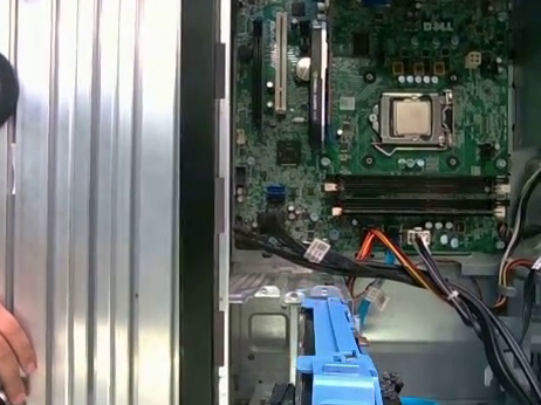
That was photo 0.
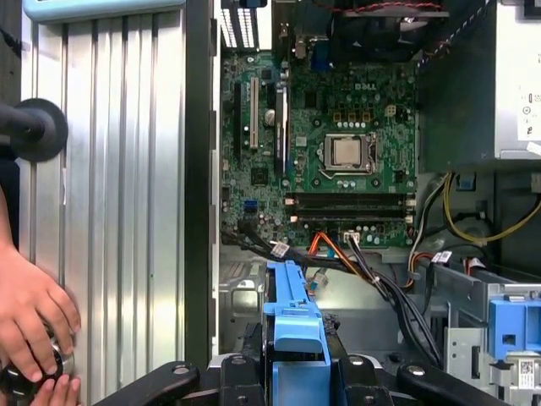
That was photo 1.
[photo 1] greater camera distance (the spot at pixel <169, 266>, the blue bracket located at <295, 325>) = The spot at pixel <169, 266>
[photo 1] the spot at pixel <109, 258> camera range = 0.44 metres
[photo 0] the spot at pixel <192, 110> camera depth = 0.26 metres
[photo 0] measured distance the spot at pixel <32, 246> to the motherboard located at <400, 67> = 0.38 metres
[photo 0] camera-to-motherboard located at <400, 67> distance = 0.40 metres
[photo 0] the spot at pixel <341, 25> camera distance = 0.42 metres
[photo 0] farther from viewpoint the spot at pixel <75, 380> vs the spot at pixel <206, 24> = The spot at pixel <75, 380>
